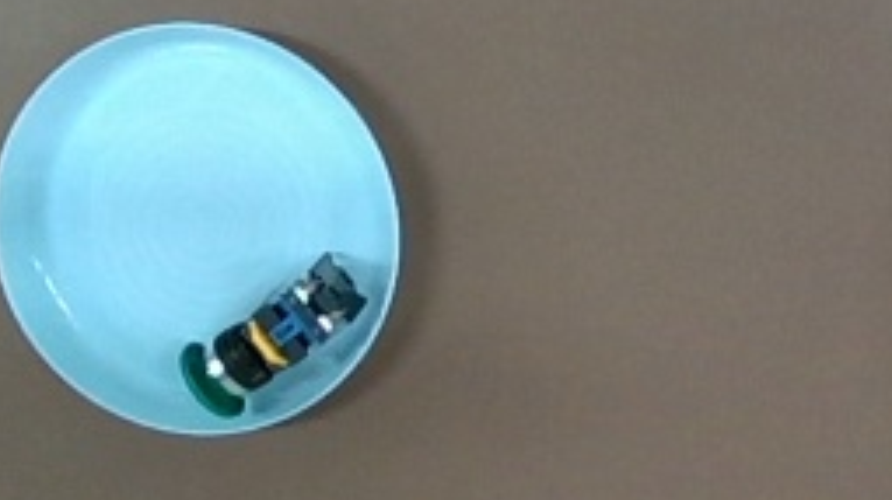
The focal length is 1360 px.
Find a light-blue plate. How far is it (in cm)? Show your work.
Position in the image: (187, 162)
Endpoints: (194, 26), (194, 431)
Span in pixels = 431 - 26 = 405 px
True span ≈ 18.0 cm
Distance from the camera = focal length × true span / span in pixels = 1360 × 18.0 / 405 = 60.4 cm
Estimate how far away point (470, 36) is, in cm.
59.3
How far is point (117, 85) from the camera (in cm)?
60.5
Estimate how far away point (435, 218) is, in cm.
60.4
